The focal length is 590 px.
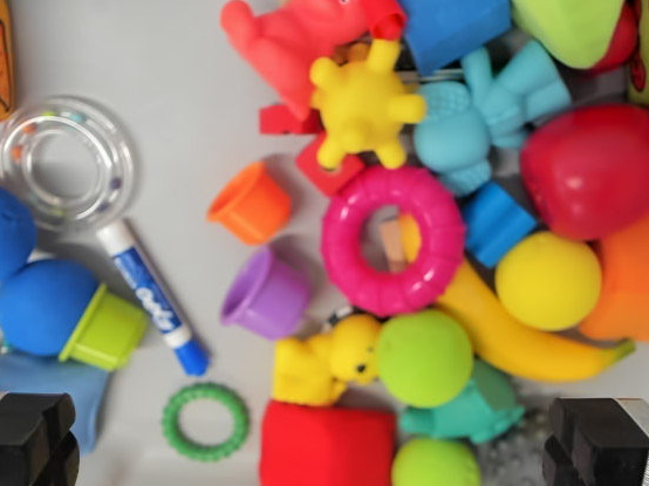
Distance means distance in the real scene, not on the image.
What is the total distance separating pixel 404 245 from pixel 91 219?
20.6 cm

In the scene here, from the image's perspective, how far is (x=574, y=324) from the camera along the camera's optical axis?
0.370 meters

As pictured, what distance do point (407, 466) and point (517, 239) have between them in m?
0.173

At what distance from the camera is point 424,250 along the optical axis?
1.151 feet

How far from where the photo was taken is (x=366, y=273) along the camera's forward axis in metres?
0.374

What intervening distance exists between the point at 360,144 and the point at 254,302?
11.6 centimetres

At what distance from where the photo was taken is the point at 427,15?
30.5 cm

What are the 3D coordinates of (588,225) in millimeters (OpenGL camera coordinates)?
(148, 10, -331)

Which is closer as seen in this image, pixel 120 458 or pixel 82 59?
pixel 82 59

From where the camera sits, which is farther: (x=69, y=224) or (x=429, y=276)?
(x=69, y=224)

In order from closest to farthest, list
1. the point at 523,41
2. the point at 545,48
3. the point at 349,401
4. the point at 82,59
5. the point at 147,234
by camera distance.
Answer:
the point at 545,48 < the point at 523,41 < the point at 82,59 < the point at 147,234 < the point at 349,401

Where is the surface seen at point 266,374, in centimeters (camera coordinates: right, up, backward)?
(-4.2, -9.6, -43.5)

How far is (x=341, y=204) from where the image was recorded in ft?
1.228

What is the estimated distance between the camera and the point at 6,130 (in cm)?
38.1

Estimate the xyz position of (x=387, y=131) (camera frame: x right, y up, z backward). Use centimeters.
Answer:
(3.5, 6.2, -33.0)

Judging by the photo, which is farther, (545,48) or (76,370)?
(76,370)

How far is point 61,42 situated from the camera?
376 mm

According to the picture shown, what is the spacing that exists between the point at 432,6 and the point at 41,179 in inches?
10.60

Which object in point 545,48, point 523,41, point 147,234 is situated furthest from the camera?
point 147,234

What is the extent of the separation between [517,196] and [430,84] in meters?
0.105

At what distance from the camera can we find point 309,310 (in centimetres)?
42.0

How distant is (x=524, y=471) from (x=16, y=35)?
16.65 inches

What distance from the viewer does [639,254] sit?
0.355 meters
